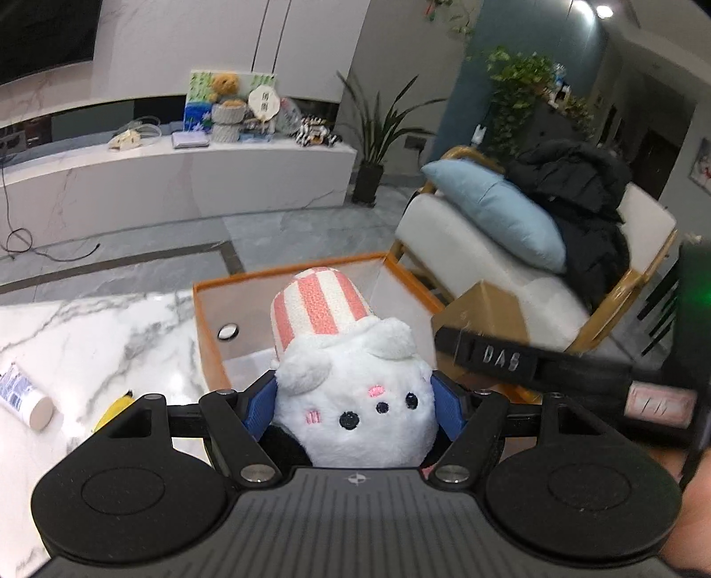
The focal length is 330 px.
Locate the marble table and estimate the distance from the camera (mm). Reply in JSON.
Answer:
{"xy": [89, 338], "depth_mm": 290}

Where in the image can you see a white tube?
(22, 391)

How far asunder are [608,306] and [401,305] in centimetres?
48.8

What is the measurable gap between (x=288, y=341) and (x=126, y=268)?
1.068m

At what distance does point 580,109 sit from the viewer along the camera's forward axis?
6.809 ft

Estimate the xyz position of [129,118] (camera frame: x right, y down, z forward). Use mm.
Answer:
(-943, -749, 994)

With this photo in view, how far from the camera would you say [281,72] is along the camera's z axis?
1.193m

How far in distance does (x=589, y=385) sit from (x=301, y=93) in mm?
1598

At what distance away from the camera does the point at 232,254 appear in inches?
43.68

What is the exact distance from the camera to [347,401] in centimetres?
11.5

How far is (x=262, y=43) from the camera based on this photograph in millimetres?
1050

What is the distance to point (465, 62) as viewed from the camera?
5.034ft

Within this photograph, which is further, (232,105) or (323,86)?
(323,86)

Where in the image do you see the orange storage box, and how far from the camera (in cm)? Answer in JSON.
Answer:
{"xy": [209, 343], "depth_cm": 21.3}

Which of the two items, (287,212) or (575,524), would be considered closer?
(575,524)

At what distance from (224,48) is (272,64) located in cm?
23.4

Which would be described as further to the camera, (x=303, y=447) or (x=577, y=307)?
(x=577, y=307)

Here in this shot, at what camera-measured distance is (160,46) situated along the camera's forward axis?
83.1 centimetres

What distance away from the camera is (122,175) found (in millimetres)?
917

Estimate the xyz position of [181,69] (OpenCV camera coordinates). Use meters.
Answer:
(-0.696, -0.910, 0.955)

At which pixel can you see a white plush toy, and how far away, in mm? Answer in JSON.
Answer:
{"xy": [356, 409], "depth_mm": 114}
